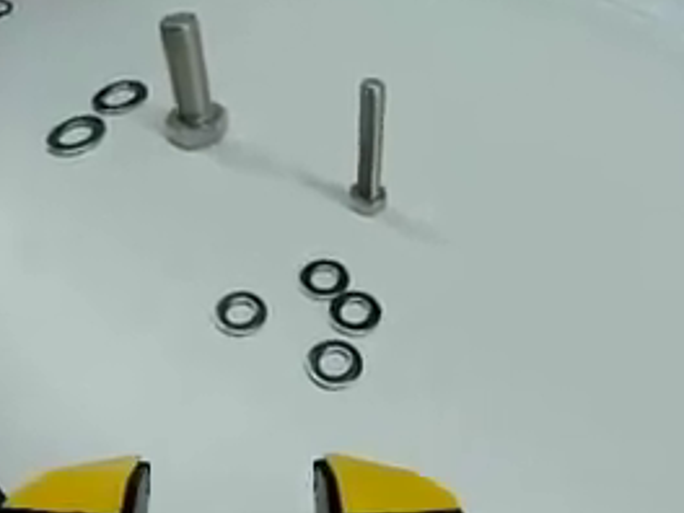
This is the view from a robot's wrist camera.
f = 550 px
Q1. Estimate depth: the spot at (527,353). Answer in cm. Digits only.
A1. 19.8

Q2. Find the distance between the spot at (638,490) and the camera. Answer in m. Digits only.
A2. 0.161

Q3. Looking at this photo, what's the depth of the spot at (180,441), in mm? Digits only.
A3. 170

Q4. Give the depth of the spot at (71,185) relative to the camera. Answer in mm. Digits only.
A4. 254

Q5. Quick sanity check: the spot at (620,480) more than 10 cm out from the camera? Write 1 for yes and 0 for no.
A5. 1

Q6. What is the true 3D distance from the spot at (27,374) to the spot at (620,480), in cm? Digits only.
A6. 22.3

